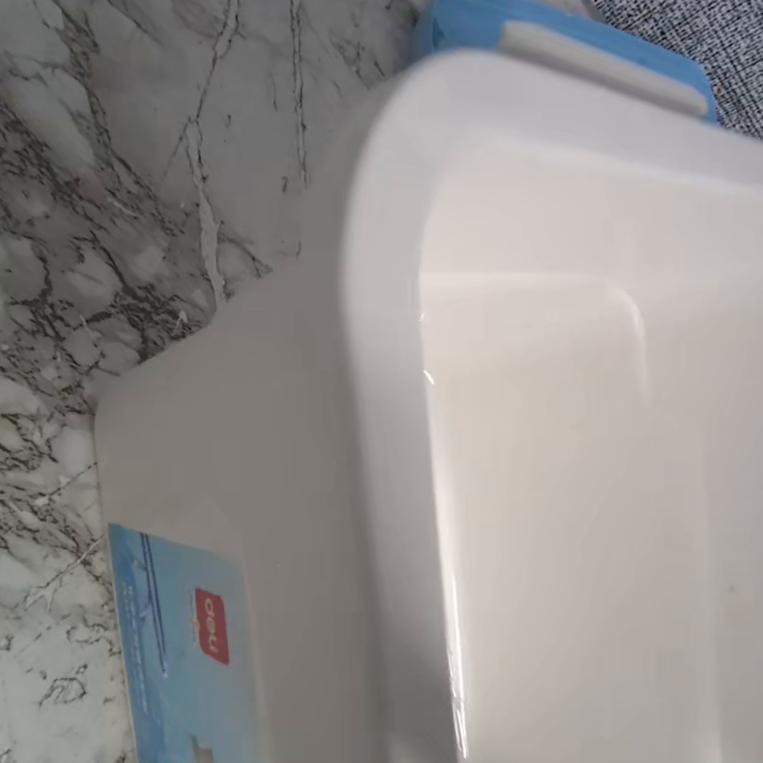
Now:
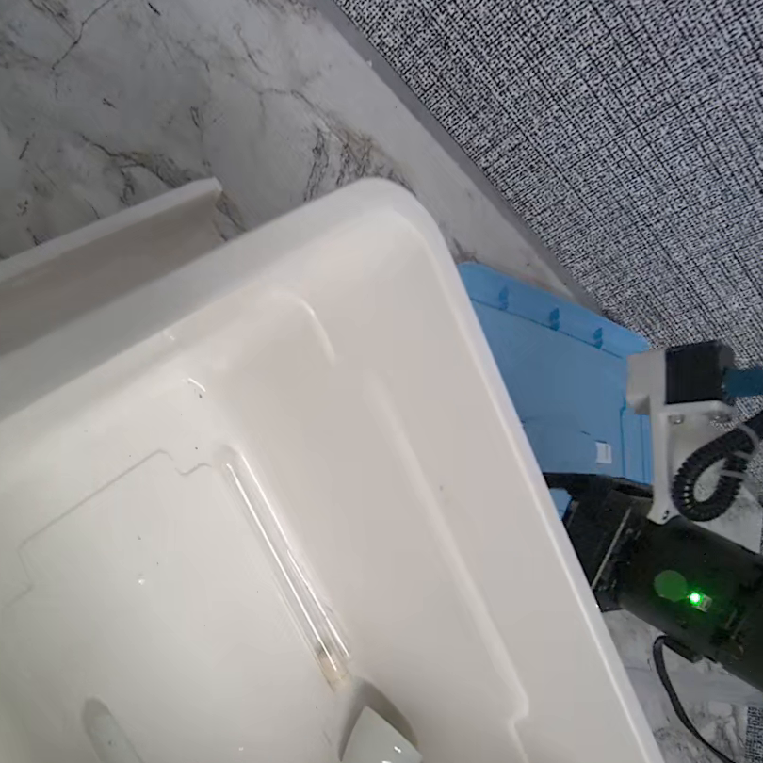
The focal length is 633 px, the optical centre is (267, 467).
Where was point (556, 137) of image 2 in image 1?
out of view
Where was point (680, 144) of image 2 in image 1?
out of view
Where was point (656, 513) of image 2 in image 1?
moved
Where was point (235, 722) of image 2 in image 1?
hidden
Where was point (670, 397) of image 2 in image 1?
moved
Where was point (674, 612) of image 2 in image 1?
moved
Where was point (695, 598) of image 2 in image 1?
moved
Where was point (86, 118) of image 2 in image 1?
out of view
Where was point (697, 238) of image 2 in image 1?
out of view
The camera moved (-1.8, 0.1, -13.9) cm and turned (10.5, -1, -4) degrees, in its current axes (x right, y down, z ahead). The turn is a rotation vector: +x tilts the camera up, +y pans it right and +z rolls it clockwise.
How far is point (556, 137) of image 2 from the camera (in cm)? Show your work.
Same point in image 1: out of view, so can't triangulate
Depth by eye ≈ 55.1 cm
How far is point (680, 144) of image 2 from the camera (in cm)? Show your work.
Same point in image 1: out of view, so can't triangulate
Depth by eye ≈ 52.3 cm
